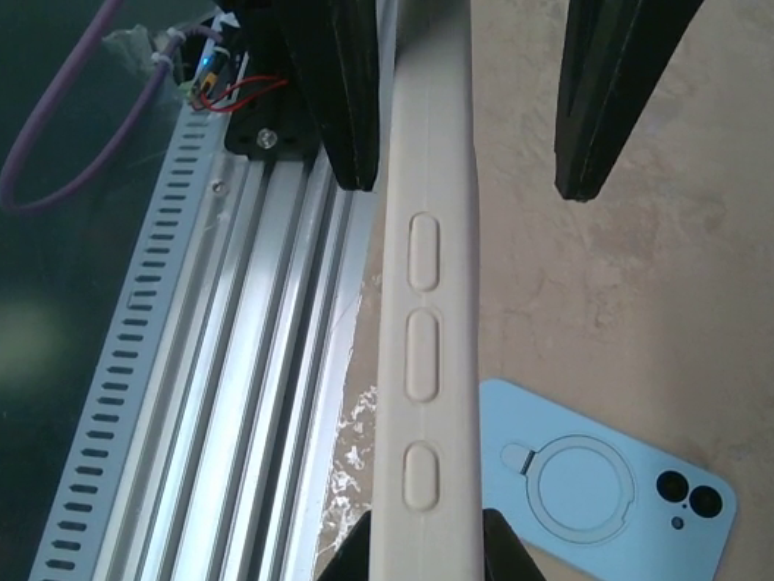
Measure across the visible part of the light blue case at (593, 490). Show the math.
Actual span ≈ 7.4 cm
Edge pixels: (560, 558), (622, 435)
Span in the image = √((622 − 560)² + (558 − 435)²) = 138 px
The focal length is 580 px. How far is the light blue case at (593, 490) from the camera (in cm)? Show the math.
Depth = focal length × actual span / span in the image = 580 × 7.4 / 138 = 31.1 cm
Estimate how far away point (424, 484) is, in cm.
6.0
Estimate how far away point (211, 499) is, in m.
0.342
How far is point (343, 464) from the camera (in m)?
0.338
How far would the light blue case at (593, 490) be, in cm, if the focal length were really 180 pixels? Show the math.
Depth = focal length × actual span / span in the image = 180 × 7.4 / 138 = 9.7 cm
